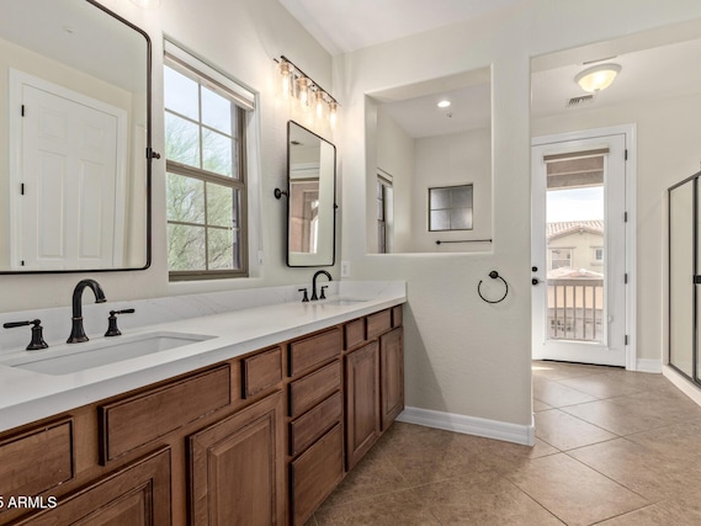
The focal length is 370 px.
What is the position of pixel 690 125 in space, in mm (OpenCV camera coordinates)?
(3294, -1337, 3492)

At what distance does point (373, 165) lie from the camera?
2.93 m

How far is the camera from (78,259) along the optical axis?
1.33 metres

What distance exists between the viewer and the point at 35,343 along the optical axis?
3.71 ft

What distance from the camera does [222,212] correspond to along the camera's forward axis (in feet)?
6.74

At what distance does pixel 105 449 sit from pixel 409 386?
7.00 ft

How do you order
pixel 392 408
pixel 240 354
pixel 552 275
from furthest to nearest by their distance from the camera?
pixel 552 275
pixel 392 408
pixel 240 354

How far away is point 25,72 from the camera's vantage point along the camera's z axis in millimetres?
1186

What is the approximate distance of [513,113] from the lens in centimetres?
231

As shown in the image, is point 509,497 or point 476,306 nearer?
point 509,497

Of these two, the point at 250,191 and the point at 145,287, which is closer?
the point at 145,287

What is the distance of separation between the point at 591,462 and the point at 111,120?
9.40ft

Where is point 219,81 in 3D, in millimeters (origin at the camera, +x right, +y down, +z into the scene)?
(-668, -932, 1943)

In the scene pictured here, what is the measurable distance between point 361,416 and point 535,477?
3.17 feet

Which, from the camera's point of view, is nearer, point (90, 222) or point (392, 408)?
point (90, 222)

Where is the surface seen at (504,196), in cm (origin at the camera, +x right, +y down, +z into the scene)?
(98, -42, 233)

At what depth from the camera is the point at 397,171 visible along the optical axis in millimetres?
4435

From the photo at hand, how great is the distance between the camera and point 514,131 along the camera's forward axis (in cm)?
230

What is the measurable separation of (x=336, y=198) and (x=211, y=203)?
1.07 meters

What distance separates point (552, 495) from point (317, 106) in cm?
265

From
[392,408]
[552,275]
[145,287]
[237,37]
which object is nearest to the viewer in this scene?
[145,287]

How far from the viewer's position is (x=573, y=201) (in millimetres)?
3946

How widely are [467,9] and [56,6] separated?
2.17 meters
